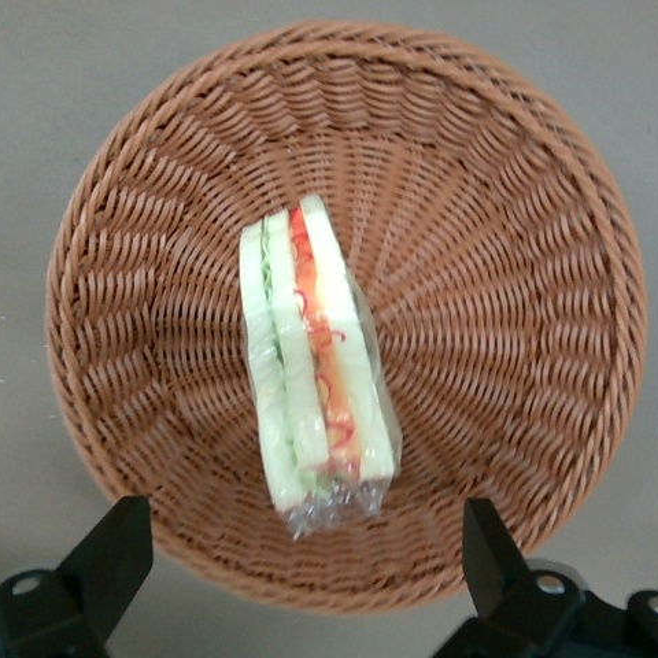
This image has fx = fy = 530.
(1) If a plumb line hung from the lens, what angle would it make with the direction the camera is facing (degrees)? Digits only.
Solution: 9
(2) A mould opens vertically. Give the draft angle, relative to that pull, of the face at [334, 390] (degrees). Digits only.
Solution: 49
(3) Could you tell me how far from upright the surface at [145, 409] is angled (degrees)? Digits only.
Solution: 29
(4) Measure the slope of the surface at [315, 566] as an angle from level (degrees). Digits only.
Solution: 58
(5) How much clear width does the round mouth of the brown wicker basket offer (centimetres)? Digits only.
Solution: 27.2
